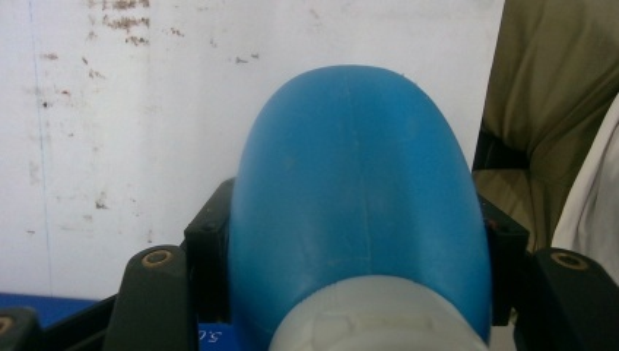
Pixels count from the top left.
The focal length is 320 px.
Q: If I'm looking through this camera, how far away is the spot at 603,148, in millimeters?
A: 270 millimeters
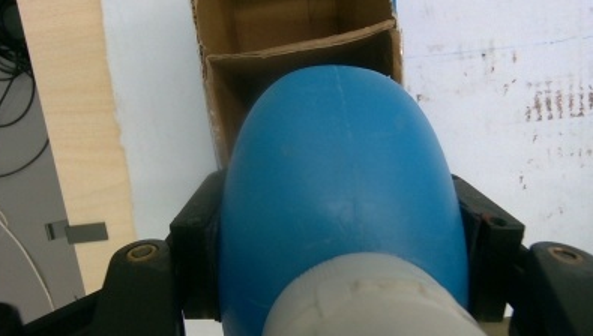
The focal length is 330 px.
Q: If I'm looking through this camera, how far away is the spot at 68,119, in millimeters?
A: 346 millimeters
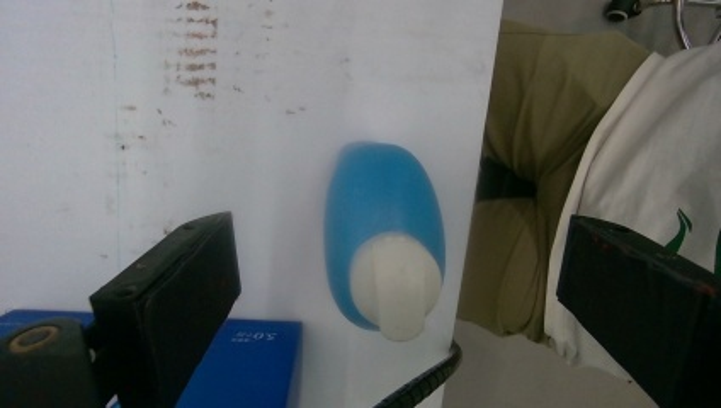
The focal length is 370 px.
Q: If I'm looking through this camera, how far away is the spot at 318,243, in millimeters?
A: 316 millimeters
